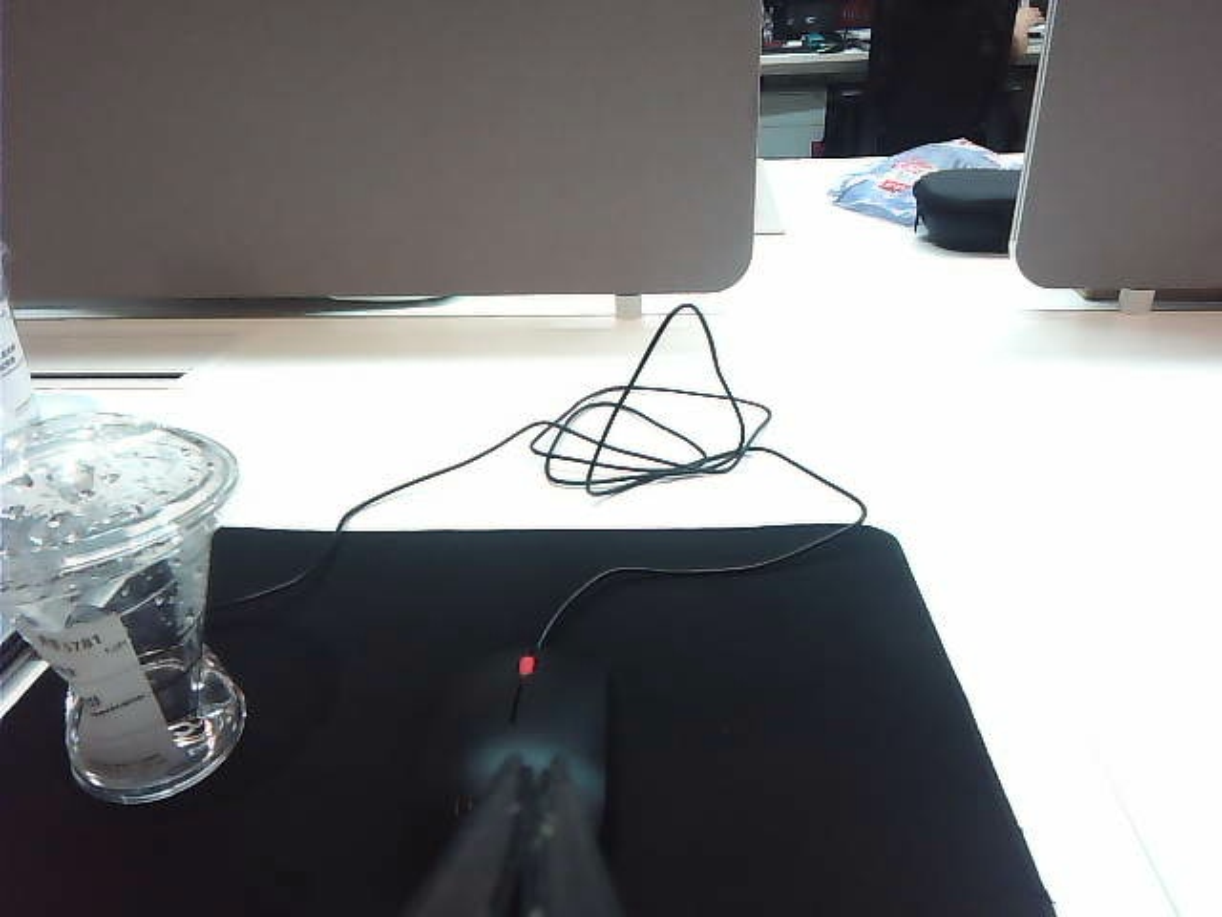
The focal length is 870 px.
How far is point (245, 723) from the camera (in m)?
0.322
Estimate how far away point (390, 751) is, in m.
0.307
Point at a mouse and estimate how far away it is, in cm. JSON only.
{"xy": [533, 715], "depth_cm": 27.9}
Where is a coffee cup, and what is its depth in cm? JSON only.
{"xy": [125, 604], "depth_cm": 24.8}
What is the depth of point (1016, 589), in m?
0.381
